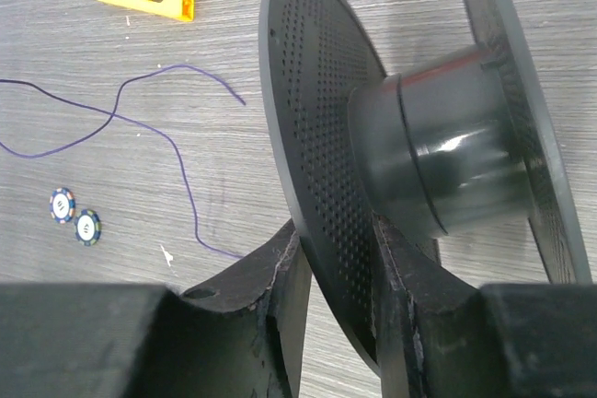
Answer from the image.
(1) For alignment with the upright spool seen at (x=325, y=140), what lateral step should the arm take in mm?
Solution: 5mm left.
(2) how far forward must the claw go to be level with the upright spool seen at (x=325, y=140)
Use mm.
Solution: 16mm.
